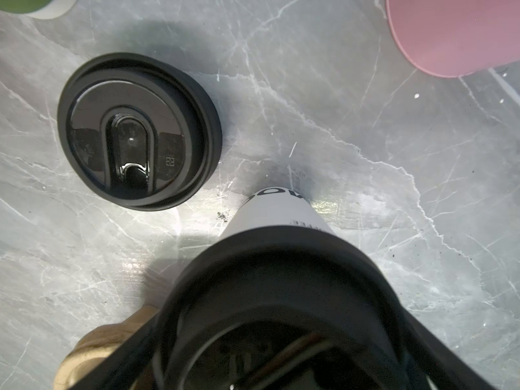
What's the along-axis gap between the gripper tips and the black lid at (138, 121)? Reply in plain English.

Estimated 64 millimetres.

Is the black lid at (138, 121) positioned to the left or right of the gripper in this frame? Reply in plain English.

It's left for the black lid at (138, 121).

tell me up or down in the wrist image to point at the black lid at (138, 121)
Reply in plain English.

The answer is up.

